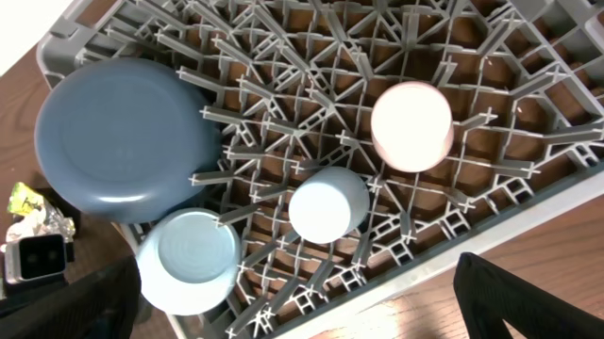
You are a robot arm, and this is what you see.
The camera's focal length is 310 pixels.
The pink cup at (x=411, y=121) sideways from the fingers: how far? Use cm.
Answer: My estimate is 8.4 centimetres right.
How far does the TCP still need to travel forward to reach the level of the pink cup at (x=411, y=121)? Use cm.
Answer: About 15.3 centimetres along the axis.
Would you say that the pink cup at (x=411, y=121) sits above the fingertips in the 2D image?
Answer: Yes.
